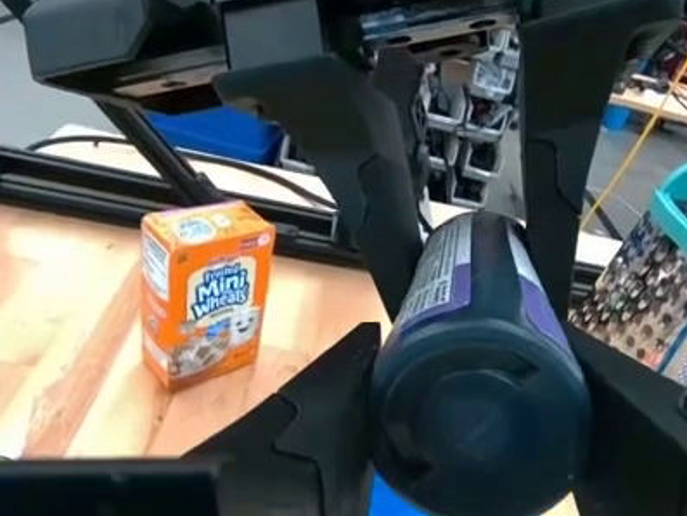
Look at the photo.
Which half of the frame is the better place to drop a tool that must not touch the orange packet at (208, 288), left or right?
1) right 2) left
1
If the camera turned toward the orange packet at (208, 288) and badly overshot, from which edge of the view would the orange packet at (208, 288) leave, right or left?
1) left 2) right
2
